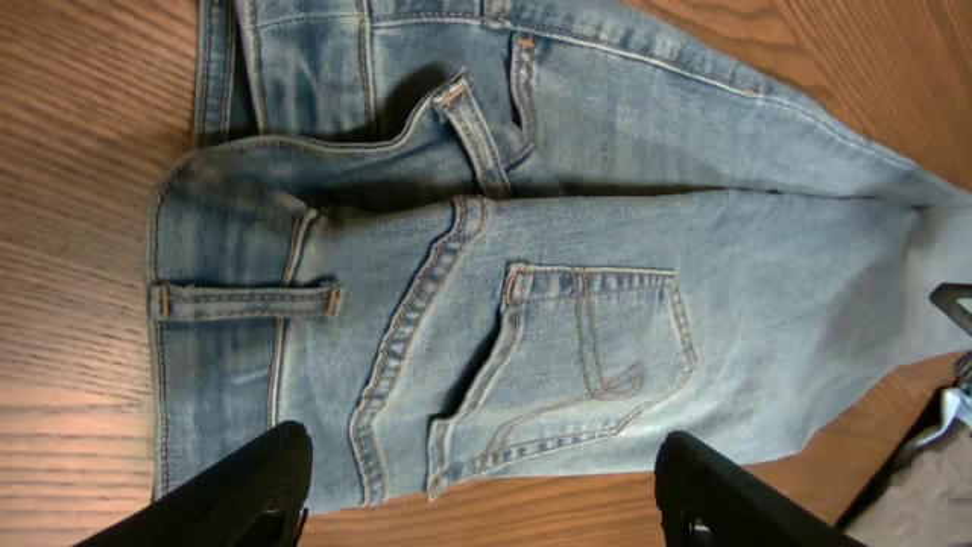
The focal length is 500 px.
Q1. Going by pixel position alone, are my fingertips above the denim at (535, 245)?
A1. No.

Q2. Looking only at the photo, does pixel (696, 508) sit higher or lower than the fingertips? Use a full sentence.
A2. In the photo, pixel (696, 508) appears lower than the fingertips.

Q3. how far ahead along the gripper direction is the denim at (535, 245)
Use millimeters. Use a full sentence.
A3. Ignoring sideways offset, the denim at (535, 245) is ahead of the fingertips along the gripper's pointing direction by 132 millimeters.

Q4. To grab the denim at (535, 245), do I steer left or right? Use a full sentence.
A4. Relative to the end effector, the denim at (535, 245) falls on the right.

